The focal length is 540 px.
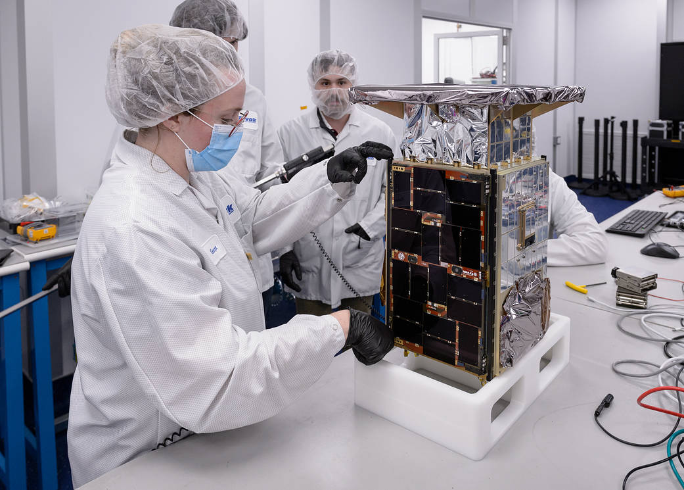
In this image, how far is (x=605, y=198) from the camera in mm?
6336

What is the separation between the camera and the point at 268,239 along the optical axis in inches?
55.7

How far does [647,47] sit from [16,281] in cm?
717

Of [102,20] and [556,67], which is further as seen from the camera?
[556,67]

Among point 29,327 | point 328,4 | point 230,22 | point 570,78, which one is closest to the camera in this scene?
point 230,22

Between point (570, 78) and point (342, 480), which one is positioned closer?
point (342, 480)

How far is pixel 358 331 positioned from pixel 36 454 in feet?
5.49

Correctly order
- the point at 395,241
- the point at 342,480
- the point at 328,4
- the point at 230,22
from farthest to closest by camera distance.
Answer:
the point at 328,4
the point at 230,22
the point at 395,241
the point at 342,480

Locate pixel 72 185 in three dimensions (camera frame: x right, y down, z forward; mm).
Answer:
(-1335, -296, 2674)

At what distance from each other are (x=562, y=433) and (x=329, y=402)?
0.46m

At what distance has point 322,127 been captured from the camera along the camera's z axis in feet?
8.00

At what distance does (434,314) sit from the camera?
1076 mm

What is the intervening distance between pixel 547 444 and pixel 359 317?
0.42 metres

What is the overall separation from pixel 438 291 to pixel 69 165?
2249 millimetres

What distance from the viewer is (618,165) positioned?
6992 mm

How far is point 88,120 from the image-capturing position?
8.76 feet

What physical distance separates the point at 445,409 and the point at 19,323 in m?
1.63

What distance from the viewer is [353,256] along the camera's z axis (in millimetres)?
2404

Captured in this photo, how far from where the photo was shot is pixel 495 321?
101 cm

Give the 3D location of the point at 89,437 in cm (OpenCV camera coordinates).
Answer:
(-50, 38, 108)

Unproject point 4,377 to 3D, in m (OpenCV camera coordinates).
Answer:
(-1.19, 0.47, 1.91)

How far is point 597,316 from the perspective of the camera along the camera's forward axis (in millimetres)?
1576

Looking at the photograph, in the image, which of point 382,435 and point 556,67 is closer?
point 382,435
